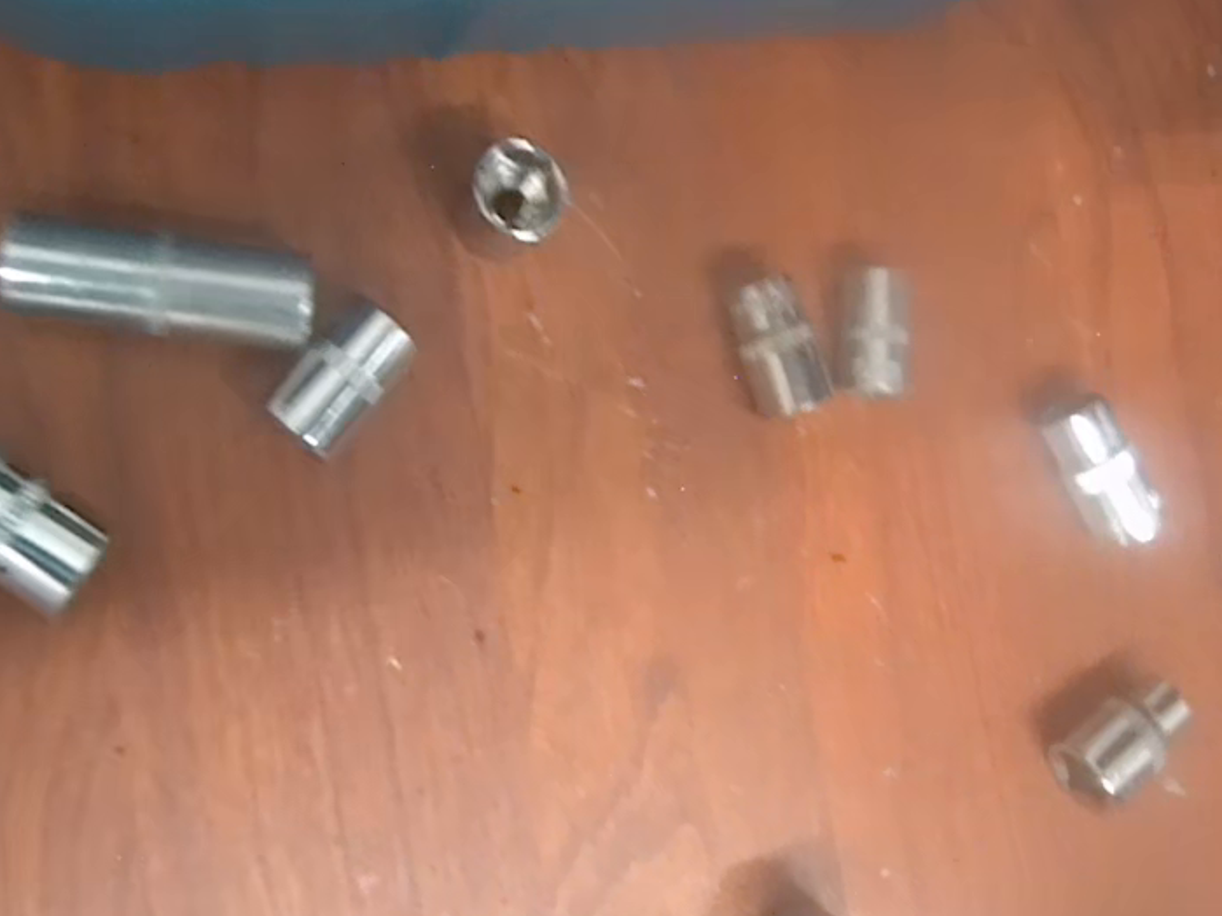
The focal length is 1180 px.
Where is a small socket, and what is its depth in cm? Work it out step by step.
Pixel: (777, 341)
Edges: (751, 281), (800, 414)
Span in the image = √((800 - 751)² + (414 - 281)²) = 142 px
Actual span ≈ 2.7 cm
Distance from the camera = focal length × actual span / span in the image = 1180 × 2.7 / 142 = 22.4 cm
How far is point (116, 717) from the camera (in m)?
0.197
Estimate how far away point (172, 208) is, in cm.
21.0
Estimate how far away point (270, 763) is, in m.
0.204
